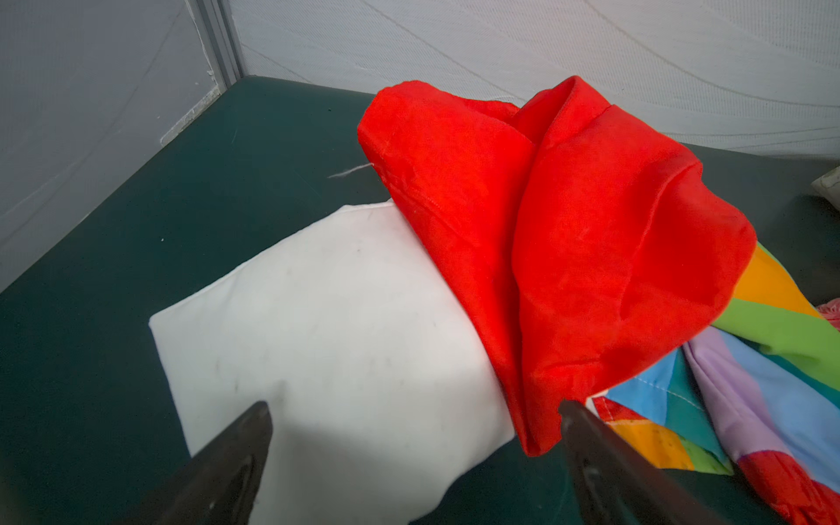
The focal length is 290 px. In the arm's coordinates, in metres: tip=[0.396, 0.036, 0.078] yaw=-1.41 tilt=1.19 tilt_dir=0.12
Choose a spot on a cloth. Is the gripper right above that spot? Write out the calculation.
Cloth: at (590, 254)
Where the gripper would land: (401, 465)
Gap right in the image ≈ 0.072 m
Gap up in the image ≈ 0.057 m
Image right, in the arm's axes = (cos(yaw), sin(yaw)) = (cos(-1.41), sin(-1.41)) = (0.160, -0.987)
Image up, in the arm's axes = (-sin(yaw), cos(yaw)) = (0.987, 0.160)
Move = gap right × image right + gap up × image up = 0.072 × (0.160, -0.987) + 0.057 × (0.987, 0.160) = (0.068, -0.062) m
Target = tip + move = (0.396, 0.036) + (0.068, -0.062) = (0.464, -0.026) m
Length of the move = √(0.068² + (-0.062)²) = 0.092 m
Lined up (within 0.02 m)? 0.092 ≥ 0.02, so no
